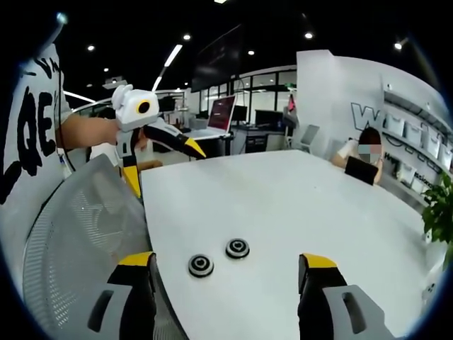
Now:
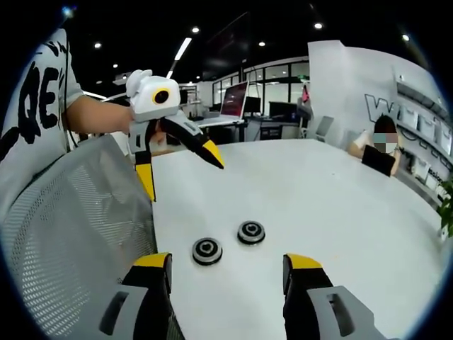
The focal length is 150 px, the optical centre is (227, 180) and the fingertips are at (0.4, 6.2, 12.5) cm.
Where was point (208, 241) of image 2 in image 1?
[201, 258]
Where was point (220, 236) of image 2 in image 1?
[210, 252]
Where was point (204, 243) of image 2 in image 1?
[198, 259]
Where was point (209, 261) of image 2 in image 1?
[203, 274]
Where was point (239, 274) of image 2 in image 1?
[229, 284]
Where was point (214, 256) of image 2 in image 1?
[207, 270]
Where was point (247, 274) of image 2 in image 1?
[236, 284]
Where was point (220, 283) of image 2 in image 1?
[214, 294]
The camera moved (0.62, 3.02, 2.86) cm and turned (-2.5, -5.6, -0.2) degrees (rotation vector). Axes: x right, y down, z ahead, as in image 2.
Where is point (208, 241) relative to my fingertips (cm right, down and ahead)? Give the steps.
Match in image 1: (201, 258)
Lens distortion: too large to triangulate
Estimated depth ≈ 20.6 cm
Right of the camera ≈ -2.9 cm
Down from the camera ≈ 9.0 cm
From the fingertips = (right, down, depth) - fingertips = (-2.9, 9.0, 20.6) - (0.4, 6.2, 12.5) = (-3.3, 2.8, 8.1) cm
Between the fingers? no
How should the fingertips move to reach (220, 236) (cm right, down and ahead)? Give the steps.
Match in image 1: (210, 252)
Lens distortion: small
Corrected for the turn = (210, 252) rotated by (2.5, 5.6, 0.2) degrees = (225, 244)
Disparity in y = 244 - 236 = 8 px, too small to triangulate
Estimated depth ≈ 23.6 cm
Right of the camera ≈ -1.2 cm
Down from the camera ≈ 9.4 cm
From the fingertips = (right, down, depth) - fingertips = (-1.2, 9.4, 23.6) - (0.4, 6.2, 12.5) = (-1.6, 3.2, 11.1) cm
Between the fingers? no
